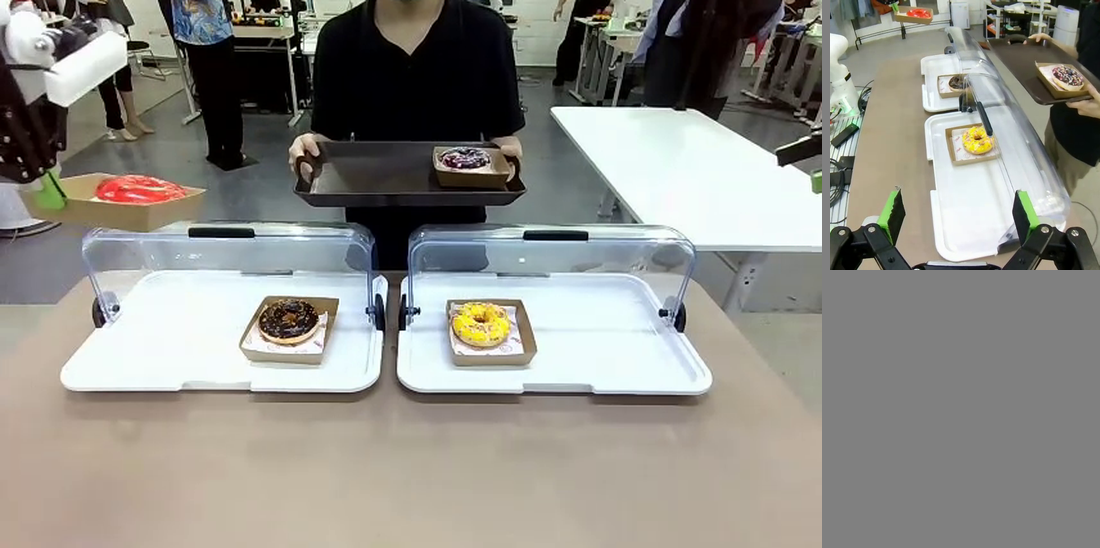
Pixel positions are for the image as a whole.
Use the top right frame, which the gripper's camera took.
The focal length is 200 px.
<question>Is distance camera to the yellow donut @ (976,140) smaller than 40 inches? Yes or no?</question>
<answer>yes</answer>
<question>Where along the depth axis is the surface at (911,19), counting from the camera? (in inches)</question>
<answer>It's 25.3 inches away.</answer>
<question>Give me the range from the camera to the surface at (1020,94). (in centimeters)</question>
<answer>222.1 centimeters.</answer>
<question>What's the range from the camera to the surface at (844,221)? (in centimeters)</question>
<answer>It's 58.2 centimeters away.</answer>
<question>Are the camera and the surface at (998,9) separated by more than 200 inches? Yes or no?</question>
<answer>no</answer>
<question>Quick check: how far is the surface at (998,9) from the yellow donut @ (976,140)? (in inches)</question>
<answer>113.1 inches or so.</answer>
